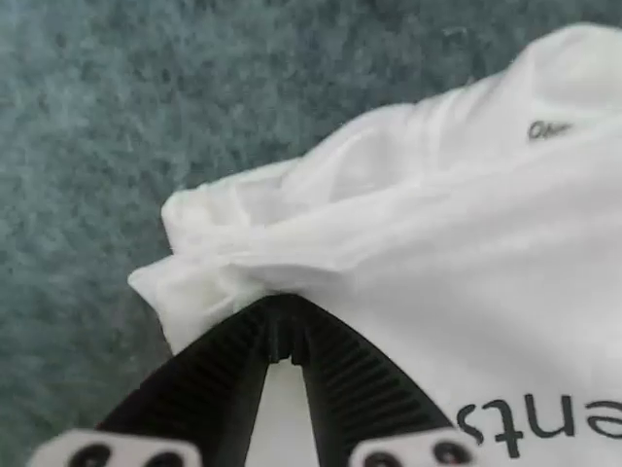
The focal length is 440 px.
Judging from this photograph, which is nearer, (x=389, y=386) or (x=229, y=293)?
(x=389, y=386)

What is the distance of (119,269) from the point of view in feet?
0.408

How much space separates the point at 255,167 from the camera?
11.1cm

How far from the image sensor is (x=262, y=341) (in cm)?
11.1

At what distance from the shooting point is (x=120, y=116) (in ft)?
0.349

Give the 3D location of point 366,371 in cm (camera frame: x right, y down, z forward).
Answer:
(1.0, 3.1, 9.8)

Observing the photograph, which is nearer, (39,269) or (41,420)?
(39,269)

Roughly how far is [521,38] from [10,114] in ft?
0.398

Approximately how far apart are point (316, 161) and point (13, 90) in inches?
2.90

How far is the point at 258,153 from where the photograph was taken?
0.361 ft

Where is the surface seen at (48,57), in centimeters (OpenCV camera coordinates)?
(-6.3, -4.0, 10.1)

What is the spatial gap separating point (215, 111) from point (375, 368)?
0.233 ft

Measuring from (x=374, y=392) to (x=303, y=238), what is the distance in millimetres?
40

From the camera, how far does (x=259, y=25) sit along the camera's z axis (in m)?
0.098

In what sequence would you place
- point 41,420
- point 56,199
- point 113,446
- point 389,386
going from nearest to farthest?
point 113,446
point 389,386
point 56,199
point 41,420

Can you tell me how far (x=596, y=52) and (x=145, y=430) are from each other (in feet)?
0.390

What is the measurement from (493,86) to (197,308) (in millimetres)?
94

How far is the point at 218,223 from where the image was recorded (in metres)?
0.111

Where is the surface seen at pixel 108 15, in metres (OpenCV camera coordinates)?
(-0.047, -0.048, 0.097)

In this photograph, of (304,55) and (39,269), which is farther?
(39,269)

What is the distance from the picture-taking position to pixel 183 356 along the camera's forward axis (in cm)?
9.9

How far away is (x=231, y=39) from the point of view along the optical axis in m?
0.099

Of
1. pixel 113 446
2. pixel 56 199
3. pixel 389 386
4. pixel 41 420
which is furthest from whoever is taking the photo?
pixel 41 420
